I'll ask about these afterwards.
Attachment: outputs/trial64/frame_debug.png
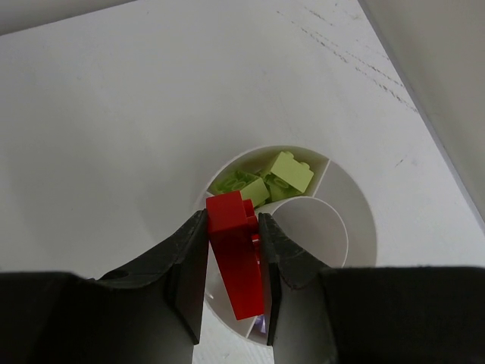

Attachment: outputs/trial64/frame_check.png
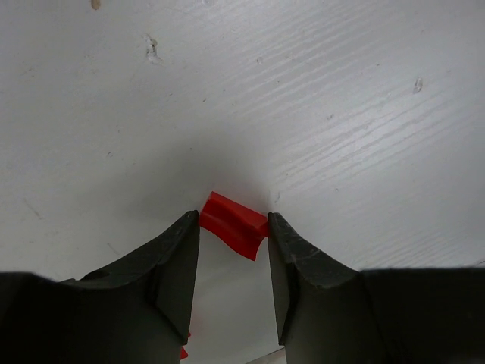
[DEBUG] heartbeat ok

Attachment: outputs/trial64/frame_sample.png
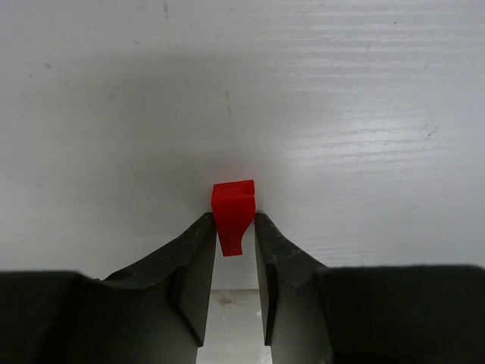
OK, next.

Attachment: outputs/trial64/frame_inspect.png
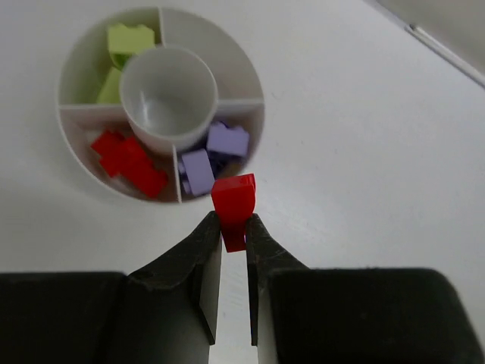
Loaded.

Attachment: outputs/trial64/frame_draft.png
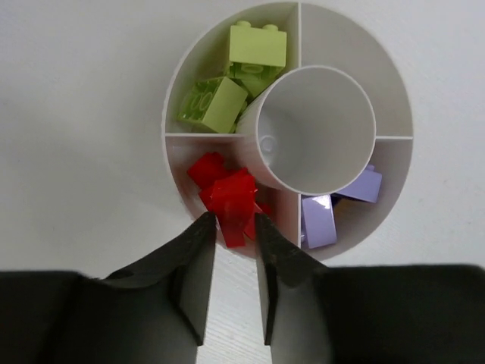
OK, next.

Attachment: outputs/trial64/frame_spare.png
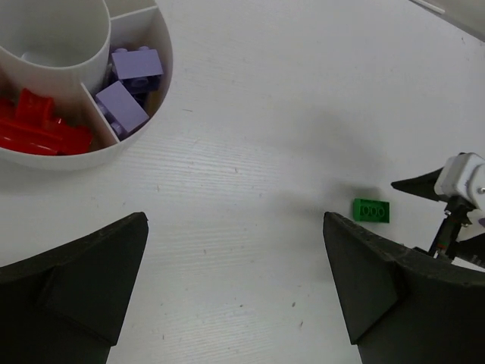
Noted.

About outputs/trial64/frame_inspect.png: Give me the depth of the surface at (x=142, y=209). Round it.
Approx. 0.29 meters.

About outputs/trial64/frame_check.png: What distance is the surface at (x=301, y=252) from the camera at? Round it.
Approx. 0.09 meters.

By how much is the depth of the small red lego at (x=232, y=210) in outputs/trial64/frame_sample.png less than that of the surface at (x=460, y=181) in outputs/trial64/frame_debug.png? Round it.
0.26 meters.

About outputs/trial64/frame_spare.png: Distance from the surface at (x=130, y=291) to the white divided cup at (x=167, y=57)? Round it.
Approx. 0.16 meters.

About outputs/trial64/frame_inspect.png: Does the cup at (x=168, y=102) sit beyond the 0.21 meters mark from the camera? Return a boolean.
True

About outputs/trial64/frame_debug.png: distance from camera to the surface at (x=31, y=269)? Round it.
Approx. 0.25 meters.

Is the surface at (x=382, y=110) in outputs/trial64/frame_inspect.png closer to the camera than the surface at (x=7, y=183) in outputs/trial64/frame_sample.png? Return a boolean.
False

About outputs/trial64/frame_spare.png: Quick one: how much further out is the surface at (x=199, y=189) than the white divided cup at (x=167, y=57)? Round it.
Approx. 0.10 meters.

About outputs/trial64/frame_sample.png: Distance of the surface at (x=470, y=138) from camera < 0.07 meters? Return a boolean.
False

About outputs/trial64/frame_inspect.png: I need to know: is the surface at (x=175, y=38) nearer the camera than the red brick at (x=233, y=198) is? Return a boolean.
False

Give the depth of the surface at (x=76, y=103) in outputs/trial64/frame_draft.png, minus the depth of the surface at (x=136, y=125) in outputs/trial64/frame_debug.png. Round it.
-0.07 meters.

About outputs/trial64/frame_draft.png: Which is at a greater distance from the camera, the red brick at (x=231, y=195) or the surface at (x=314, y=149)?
The surface at (x=314, y=149).

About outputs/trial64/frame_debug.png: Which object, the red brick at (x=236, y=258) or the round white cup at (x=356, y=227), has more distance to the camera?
The round white cup.

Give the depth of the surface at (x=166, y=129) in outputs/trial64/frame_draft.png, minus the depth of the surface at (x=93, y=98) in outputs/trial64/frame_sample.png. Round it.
0.03 meters.

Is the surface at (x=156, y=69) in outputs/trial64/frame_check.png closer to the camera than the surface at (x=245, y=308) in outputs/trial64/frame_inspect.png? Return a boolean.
True

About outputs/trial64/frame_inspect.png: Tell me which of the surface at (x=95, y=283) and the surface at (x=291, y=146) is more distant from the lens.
The surface at (x=291, y=146).

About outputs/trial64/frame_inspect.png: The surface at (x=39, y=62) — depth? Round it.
Approx. 0.27 meters.

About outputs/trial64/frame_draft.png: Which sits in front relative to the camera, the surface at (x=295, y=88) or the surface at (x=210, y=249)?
The surface at (x=210, y=249).

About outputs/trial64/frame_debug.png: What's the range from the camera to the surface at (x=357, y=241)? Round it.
Approx. 0.24 meters.

